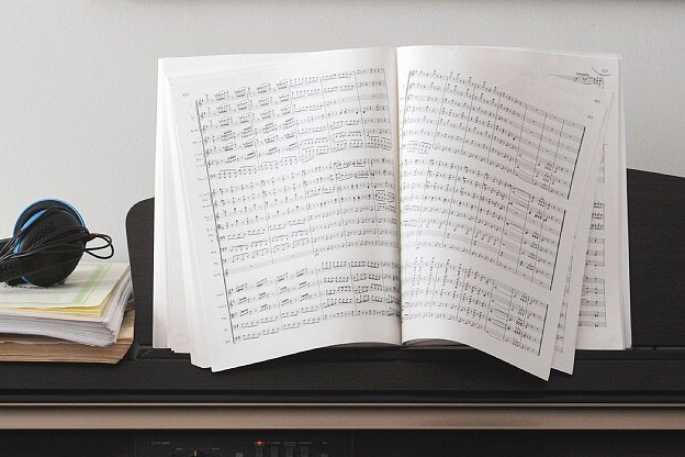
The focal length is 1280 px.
> Width across the sheet music page at [490, 199], please.
18 cm
> How wide is the black headphone ear cup at [48, 230] from the gripper's point of view?
7 cm
> Actual length of the open sheet music book at [393, 205], please.
45 cm
> Length of the sheet music page at [490, 199]?
29 cm
